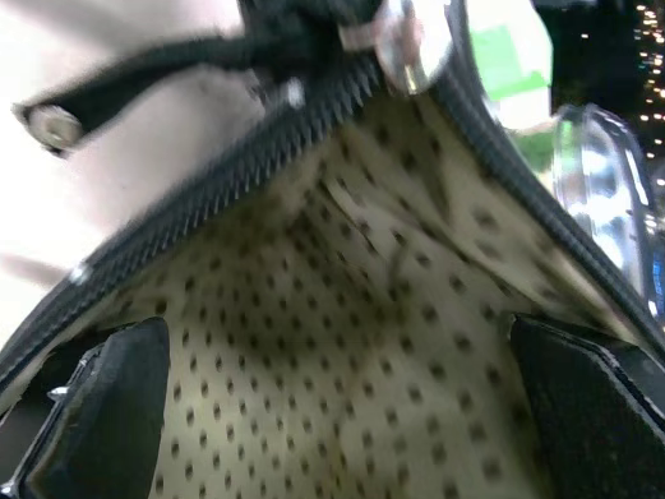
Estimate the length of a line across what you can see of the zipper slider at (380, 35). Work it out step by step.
Real size ≈ 1.3 cm
Edge pixels: (340, 35), (451, 35)
Apparent size = 451 − 340 = 111 px
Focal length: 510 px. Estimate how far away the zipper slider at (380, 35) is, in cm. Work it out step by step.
Depth = focal length × real size / apparent size = 510 × 1.3 / 111 = 6.0 cm
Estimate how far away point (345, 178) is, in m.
0.10
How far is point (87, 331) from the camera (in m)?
0.07
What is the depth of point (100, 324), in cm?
7.6
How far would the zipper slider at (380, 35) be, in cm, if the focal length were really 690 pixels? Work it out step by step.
Depth = focal length × real size / apparent size = 690 × 1.3 / 111 = 8.1 cm
